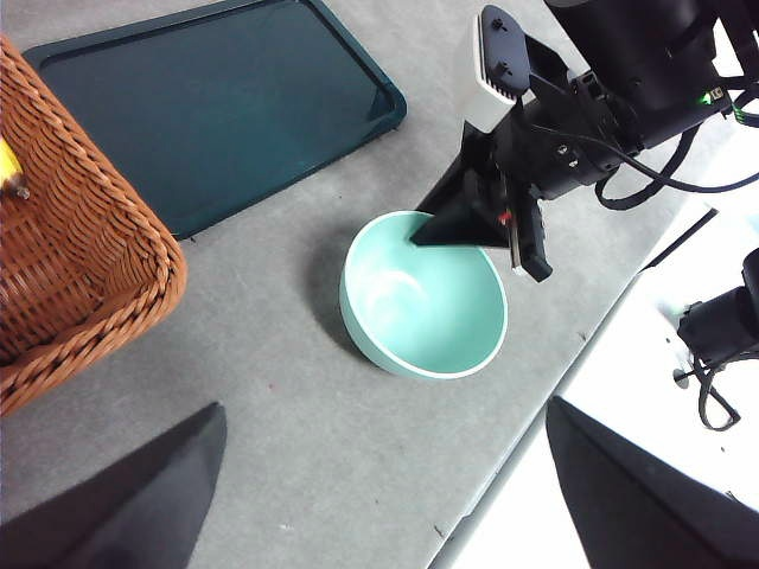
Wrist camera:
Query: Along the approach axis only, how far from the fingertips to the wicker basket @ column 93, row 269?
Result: 185 mm
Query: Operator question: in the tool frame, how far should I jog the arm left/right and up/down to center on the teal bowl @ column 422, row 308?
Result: right by 25 mm, then down by 89 mm
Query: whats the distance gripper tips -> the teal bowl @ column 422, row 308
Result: 288 mm
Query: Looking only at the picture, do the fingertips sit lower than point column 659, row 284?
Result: yes
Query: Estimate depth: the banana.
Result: 284 mm
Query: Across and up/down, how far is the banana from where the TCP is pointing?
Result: left by 199 mm, then up by 26 mm
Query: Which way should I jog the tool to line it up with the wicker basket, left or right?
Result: left
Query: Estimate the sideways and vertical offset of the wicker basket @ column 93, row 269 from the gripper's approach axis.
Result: left by 168 mm, then down by 28 mm
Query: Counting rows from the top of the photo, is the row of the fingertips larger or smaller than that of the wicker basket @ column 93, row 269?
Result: larger
